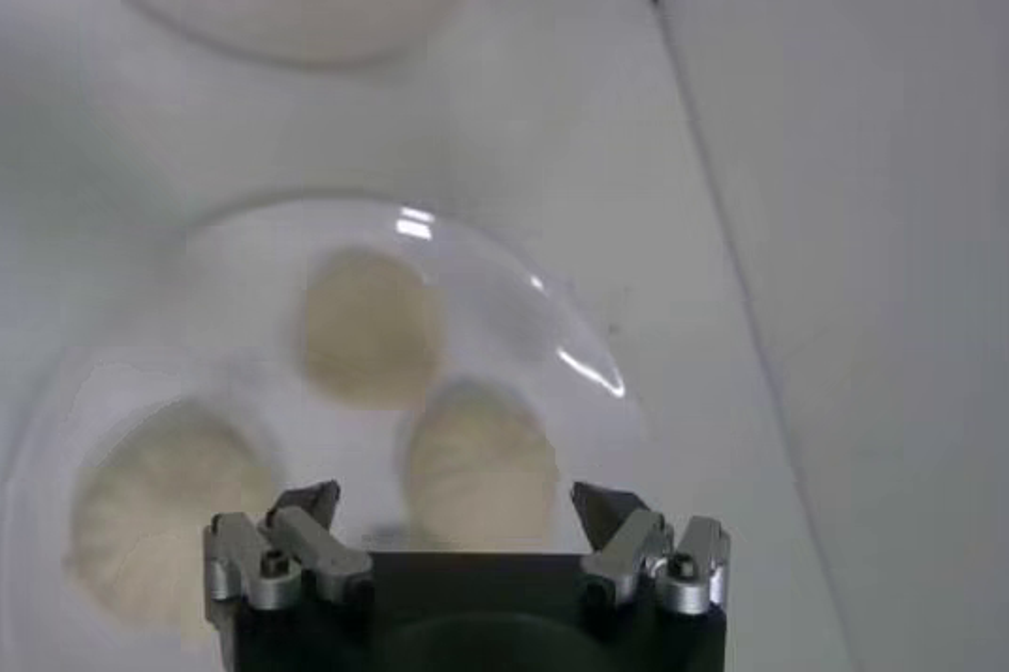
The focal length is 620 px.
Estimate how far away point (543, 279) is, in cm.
35.8
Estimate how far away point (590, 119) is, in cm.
40.5
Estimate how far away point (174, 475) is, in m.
0.28
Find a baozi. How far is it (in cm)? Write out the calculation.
Location: (479, 462)
Endpoints: (403, 466), (558, 466)
Size in the image = 558 - 403 = 155 px
Real size ≈ 8.7 cm
Depth = focal length × real size / size in the image = 620 × 8.7 / 155 = 34.8 cm
